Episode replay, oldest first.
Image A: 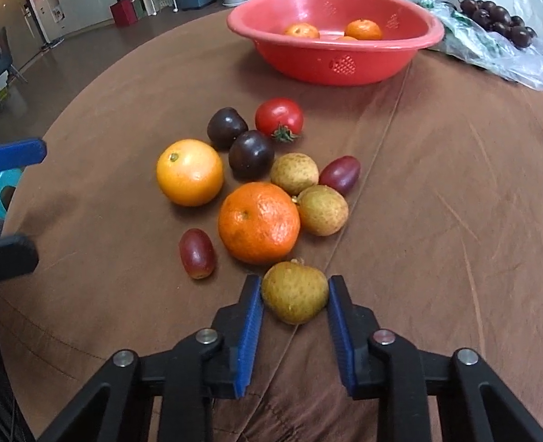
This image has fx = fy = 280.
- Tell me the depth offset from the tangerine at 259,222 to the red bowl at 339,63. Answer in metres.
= 0.053
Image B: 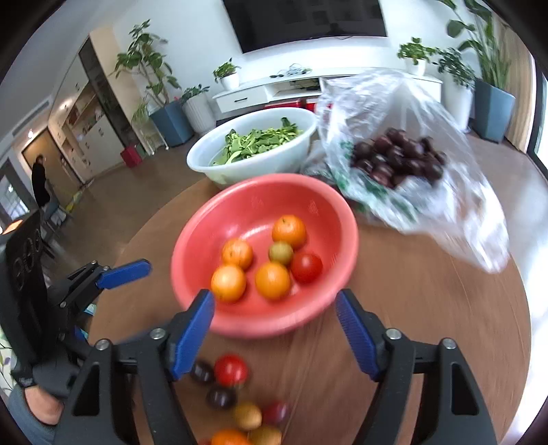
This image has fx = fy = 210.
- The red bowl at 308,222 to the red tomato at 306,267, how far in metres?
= 0.069
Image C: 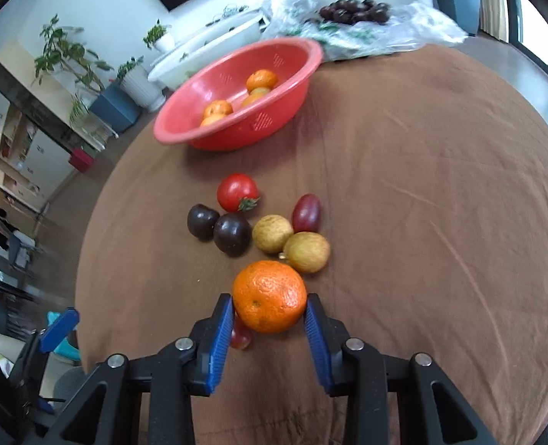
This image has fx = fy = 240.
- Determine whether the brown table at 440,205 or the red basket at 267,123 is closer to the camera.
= brown table
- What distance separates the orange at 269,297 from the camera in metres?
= 0.101
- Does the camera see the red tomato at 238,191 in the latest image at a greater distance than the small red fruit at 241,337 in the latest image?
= yes
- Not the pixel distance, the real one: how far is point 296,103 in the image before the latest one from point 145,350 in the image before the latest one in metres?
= 2.057
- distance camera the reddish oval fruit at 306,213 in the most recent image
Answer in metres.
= 0.145
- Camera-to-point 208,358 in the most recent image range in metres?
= 0.067
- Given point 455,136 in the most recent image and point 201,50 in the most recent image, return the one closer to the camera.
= point 455,136 in the most recent image
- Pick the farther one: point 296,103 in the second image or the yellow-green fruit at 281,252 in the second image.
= point 296,103 in the second image
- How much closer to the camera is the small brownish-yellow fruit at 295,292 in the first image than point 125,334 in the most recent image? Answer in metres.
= 0.070
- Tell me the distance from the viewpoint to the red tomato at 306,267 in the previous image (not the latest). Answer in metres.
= 0.204
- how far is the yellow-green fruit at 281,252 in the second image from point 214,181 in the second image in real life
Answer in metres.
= 0.181
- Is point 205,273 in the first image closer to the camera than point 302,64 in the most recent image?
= yes
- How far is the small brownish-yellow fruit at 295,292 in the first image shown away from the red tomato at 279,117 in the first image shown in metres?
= 0.108
